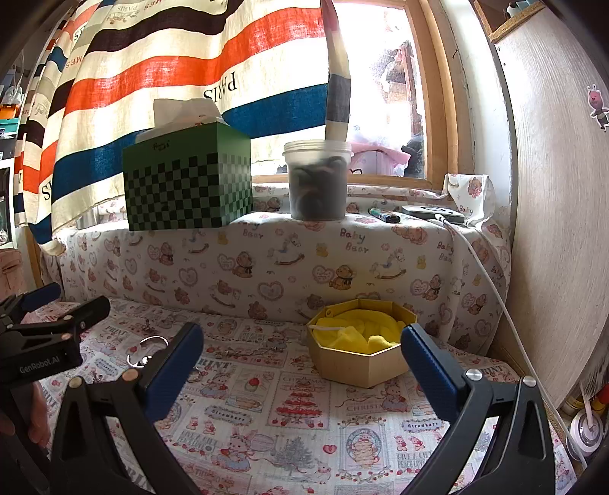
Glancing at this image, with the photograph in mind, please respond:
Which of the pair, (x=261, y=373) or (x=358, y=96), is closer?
(x=261, y=373)

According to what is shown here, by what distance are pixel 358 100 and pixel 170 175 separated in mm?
394

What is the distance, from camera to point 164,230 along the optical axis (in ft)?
0.984

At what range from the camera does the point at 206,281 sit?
0.320 metres

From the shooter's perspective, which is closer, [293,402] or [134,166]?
[293,402]

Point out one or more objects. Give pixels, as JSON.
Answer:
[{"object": "bangle", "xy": [147, 348]}, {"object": "white cable", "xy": [491, 282]}, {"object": "wooden panel", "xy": [563, 190]}]

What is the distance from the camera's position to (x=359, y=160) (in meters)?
0.432

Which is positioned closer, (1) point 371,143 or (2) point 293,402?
(2) point 293,402

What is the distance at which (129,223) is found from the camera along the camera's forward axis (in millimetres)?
281

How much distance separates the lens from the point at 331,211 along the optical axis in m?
0.293

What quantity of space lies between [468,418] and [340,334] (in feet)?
0.580

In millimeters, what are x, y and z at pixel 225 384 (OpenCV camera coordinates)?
(-78, 128, 201)

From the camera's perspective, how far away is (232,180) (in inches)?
11.39

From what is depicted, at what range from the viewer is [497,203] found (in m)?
0.267

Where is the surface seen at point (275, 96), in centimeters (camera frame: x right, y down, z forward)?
(-4.1, -23.2, 27.9)

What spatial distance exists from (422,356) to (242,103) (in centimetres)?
39.3

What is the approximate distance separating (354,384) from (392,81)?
1.814 feet

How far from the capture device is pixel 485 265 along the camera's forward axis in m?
0.258
